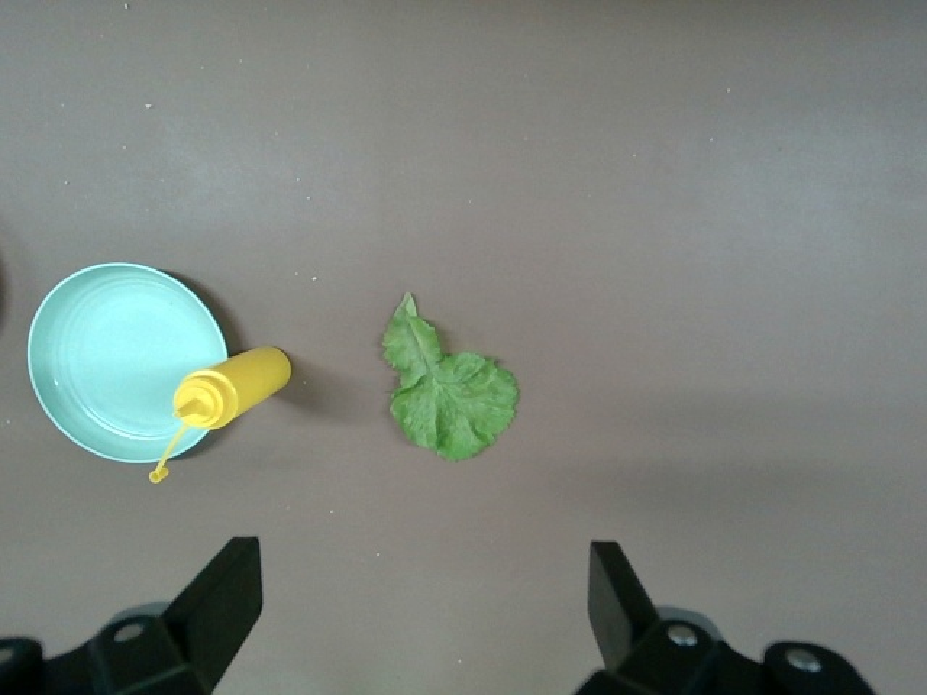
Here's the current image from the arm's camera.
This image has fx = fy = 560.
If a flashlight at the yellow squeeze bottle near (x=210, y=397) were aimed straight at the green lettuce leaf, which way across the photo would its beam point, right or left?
Right.
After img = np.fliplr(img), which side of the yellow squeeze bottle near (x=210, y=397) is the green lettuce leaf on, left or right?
Left.
